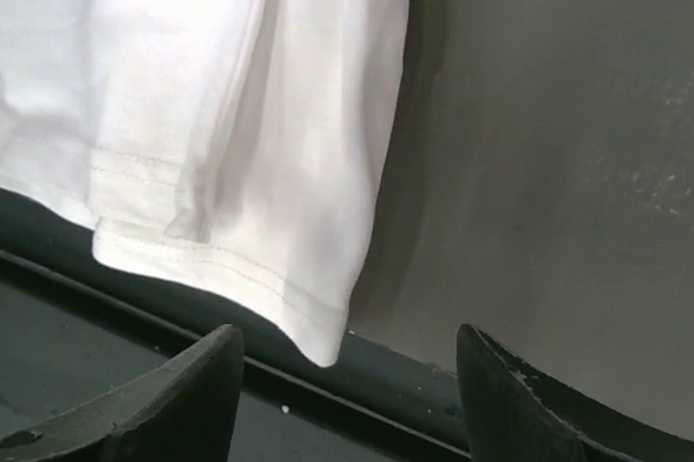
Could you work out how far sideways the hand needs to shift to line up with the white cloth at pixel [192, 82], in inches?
left: 1.9 in

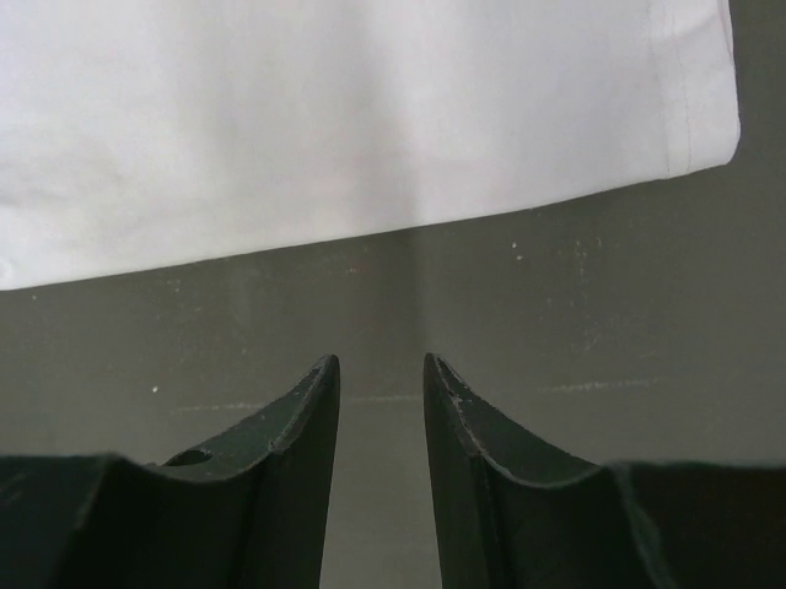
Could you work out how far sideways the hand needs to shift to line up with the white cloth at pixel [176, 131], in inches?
left: 3.2 in

